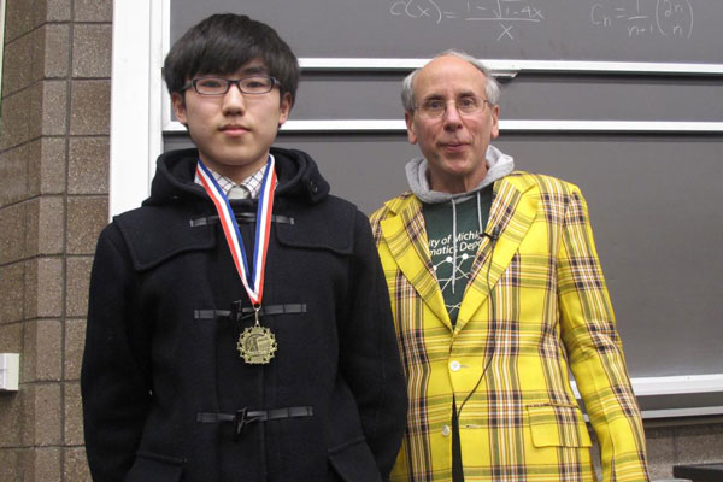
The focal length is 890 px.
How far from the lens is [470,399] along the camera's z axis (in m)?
2.37

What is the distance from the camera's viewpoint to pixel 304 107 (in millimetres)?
3910

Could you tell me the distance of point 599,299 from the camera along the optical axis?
8.12 feet

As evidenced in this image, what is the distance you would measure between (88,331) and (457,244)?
1.05 meters

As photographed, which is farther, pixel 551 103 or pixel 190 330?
pixel 551 103

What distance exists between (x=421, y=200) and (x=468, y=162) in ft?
0.64

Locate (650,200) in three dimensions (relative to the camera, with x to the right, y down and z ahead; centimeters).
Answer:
(130, -18, 404)

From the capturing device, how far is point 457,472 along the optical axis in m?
2.34

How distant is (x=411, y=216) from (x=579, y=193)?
50cm

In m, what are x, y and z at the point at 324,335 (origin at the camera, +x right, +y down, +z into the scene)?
(-0.09, 0.22, 2.10)

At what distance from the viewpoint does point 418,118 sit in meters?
2.69

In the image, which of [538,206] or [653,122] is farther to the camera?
[653,122]

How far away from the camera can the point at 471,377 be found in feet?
7.81

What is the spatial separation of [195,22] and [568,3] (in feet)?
5.56

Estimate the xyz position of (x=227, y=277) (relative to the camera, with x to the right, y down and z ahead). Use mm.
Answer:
(-309, 84, 2055)

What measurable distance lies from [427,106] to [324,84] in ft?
4.40

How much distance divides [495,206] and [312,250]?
2.20 ft

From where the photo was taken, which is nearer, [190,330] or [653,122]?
[190,330]

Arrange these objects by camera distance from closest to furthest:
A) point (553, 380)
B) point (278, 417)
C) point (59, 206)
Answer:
point (278, 417) < point (553, 380) < point (59, 206)

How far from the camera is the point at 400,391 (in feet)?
7.34

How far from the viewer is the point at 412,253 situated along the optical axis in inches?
102

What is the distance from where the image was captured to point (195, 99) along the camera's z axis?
7.00 feet

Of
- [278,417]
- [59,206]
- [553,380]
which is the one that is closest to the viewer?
[278,417]
